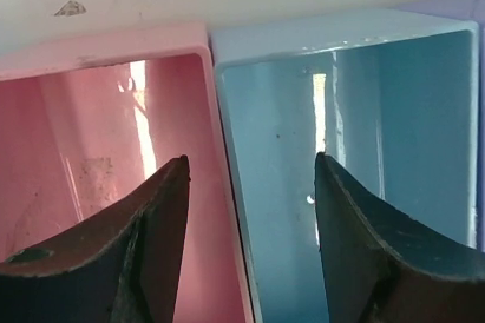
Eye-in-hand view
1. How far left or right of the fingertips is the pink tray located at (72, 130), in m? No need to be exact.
Roughly 0.07 m left.
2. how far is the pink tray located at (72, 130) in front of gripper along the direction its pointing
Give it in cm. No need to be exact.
Looks like 4 cm.
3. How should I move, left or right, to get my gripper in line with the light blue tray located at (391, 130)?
Right, no doubt.
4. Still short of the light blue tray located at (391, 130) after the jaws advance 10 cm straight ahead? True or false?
False
